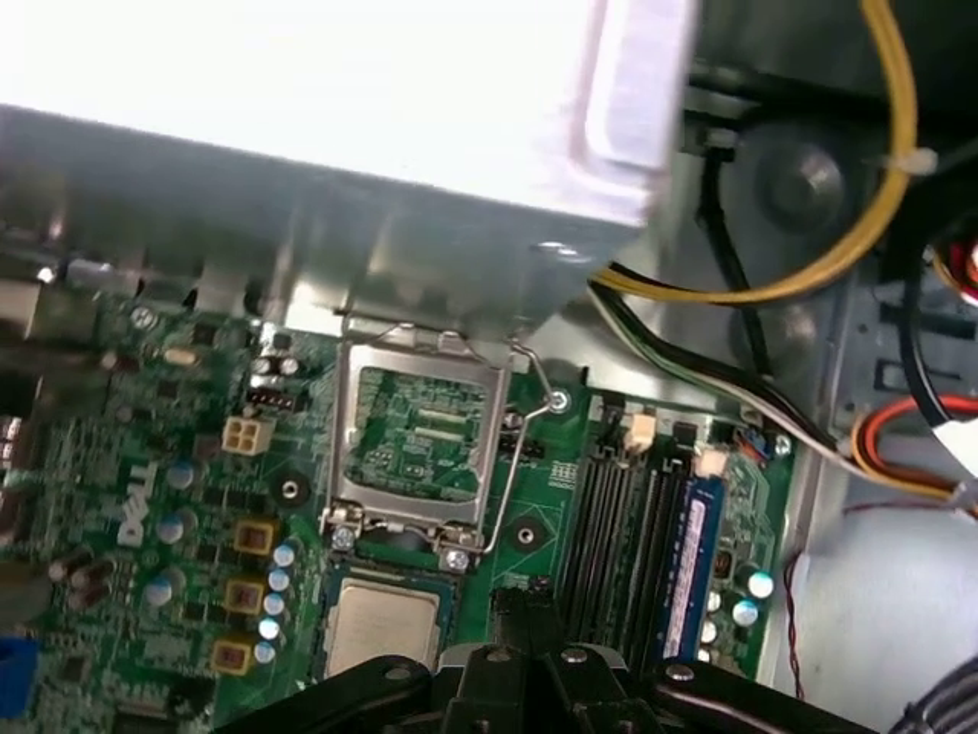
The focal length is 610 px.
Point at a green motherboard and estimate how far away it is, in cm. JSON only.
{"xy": [152, 503], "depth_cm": 18.9}
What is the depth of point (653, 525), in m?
0.19
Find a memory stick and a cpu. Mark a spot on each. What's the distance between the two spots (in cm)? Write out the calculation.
Memory stick: pixel (688, 558), depth ~ 17.2 cm
Cpu: pixel (382, 627), depth ~ 18.3 cm
Gap across the image ~ 9.2 cm
Depth gap = 18.3 - 17.2 = 1.1 cm
Total distance = sqrt(gap across the image**2 + depth gap**2) = sqrt(9.2**2 + 1.1**2) = 9.3 cm
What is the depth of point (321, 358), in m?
0.19
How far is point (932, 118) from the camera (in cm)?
19.6
